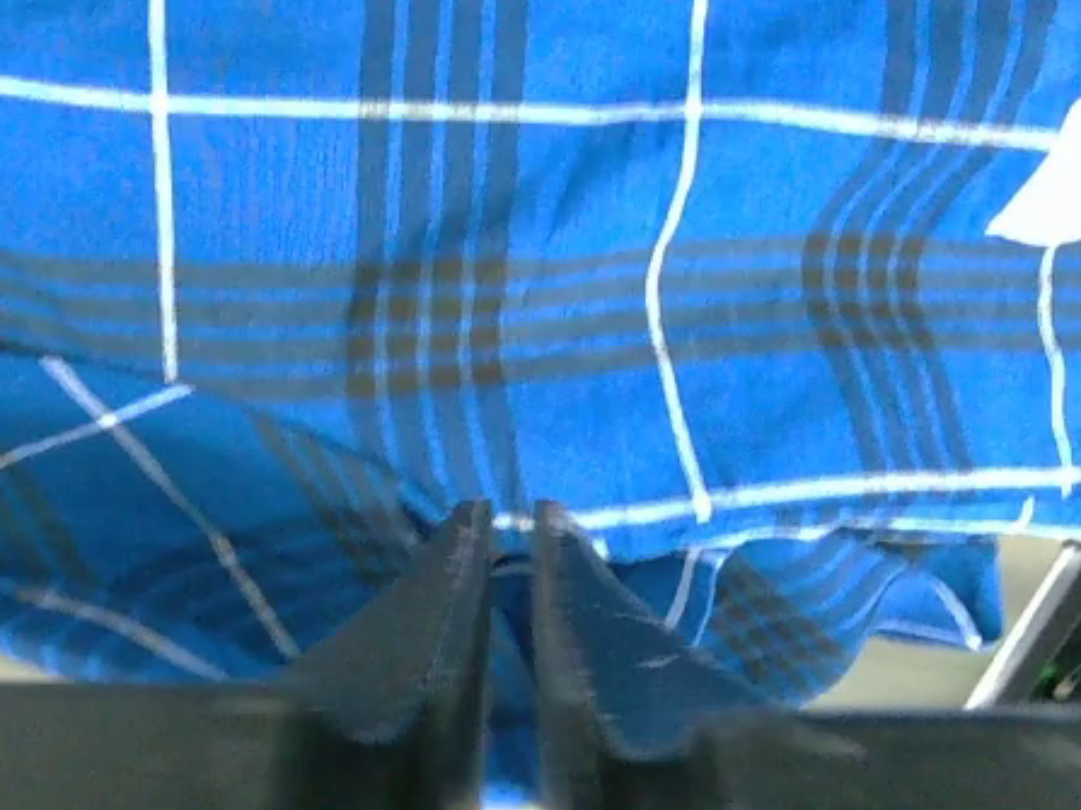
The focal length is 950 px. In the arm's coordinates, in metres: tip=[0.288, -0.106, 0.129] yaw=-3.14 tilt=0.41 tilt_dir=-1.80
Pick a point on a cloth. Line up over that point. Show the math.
Cloth: pixel (218, 199)
Going straight down, the gripper lands at: (475, 318)
Gap right in the image ≈ -0.059 m
Gap up in the image ≈ 0.029 m
Image right, in the arm's axes = (cos(yaw), sin(yaw)) = (cos(-3.14), sin(-3.14)) = (-1.000, -0.002)
Image up, in the arm's axes = (-sin(yaw), cos(yaw)) = (0.002, -1.000)
Move = gap right × image right + gap up × image up = -0.059 × (-1.000, -0.002) + 0.029 × (0.002, -1.000) = (0.059, -0.029) m
Goal = tip + move = (0.288, -0.106) + (0.059, -0.029) = (0.347, -0.135) m
Length of the move = √(0.059² + (-0.029)²) = 0.066 m
Lined up before moving (within 0.02 m)? 0.066 ≥ 0.02, so no
